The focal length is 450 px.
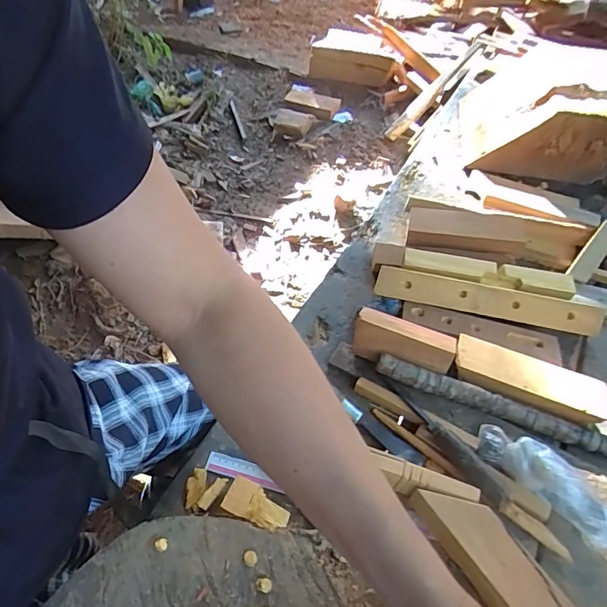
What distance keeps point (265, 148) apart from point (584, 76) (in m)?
1.38

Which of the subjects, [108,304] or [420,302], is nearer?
[420,302]

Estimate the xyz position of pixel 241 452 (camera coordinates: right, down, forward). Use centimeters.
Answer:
(-9.1, 21.4, 62.9)

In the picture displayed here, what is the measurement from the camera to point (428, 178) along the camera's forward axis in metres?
1.11

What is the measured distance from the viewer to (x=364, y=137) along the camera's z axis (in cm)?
227.4

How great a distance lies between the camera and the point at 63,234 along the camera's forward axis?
21.3 cm

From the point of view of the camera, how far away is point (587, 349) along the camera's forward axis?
2.680ft

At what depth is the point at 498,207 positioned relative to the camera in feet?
3.24

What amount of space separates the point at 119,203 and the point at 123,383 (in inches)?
15.89

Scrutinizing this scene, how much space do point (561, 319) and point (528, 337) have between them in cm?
6.1

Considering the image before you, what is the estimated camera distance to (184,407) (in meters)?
0.61

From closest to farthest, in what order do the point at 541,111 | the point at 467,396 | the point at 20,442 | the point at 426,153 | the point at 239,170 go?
the point at 20,442 → the point at 467,396 → the point at 541,111 → the point at 426,153 → the point at 239,170

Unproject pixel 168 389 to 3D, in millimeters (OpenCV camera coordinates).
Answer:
(-186, 118, 598)

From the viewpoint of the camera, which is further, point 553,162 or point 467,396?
point 553,162

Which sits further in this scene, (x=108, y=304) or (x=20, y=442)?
(x=108, y=304)

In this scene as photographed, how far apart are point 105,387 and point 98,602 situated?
0.799ft

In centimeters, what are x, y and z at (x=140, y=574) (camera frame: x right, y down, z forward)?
(-13.5, 22.3, 34.9)

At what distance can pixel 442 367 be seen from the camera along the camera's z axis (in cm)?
70.1

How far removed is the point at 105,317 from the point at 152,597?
1.26 meters

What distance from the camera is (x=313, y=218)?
190.0 centimetres

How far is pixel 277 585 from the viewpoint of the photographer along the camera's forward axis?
35.5 cm

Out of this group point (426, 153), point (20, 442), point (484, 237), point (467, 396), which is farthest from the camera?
point (426, 153)

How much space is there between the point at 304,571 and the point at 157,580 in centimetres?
12.2
